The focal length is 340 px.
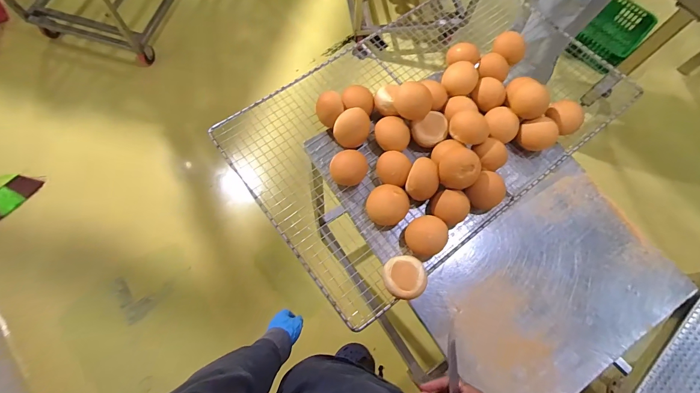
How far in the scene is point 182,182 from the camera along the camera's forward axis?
205.6 cm

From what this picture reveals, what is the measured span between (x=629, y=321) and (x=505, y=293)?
24.2 cm

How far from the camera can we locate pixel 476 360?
623 millimetres

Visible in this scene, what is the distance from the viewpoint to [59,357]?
3.818 ft

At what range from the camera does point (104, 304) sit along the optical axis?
4.244 feet

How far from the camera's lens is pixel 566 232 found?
71.4cm

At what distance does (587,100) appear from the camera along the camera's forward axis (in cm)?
162.4

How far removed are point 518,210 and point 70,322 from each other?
1492 mm

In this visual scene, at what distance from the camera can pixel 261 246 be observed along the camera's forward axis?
5.183 feet

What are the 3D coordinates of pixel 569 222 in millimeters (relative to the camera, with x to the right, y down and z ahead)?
(461, 54, 722)

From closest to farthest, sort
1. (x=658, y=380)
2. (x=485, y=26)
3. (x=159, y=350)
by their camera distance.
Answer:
1. (x=658, y=380)
2. (x=159, y=350)
3. (x=485, y=26)

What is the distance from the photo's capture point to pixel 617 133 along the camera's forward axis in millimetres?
1846

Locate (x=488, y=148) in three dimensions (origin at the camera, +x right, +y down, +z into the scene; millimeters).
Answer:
(284, -98, 707)

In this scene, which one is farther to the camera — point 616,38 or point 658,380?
point 616,38

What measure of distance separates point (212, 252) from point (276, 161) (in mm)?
954

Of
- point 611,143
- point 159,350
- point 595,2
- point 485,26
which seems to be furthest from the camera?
point 611,143

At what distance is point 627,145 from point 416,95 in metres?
1.804

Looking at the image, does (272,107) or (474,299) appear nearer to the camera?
(474,299)

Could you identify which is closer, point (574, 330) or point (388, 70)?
point (574, 330)

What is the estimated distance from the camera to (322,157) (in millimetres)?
758

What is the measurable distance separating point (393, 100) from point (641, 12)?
2.161 metres

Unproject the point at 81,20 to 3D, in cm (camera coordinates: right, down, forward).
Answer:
(-130.7, -85.9, 167.1)

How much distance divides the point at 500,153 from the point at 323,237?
40.5 centimetres
